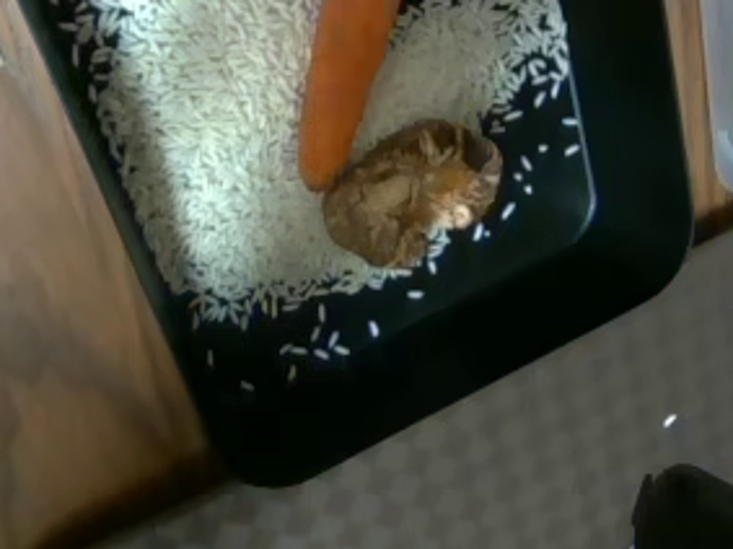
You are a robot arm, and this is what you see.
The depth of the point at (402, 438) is 344 mm.
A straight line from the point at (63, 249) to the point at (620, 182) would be 206 mm long.
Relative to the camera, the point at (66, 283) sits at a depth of 265 mm.
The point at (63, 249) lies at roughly 261 mm from the camera.
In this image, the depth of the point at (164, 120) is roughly 257 mm.
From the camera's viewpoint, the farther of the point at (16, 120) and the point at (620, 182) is the point at (620, 182).
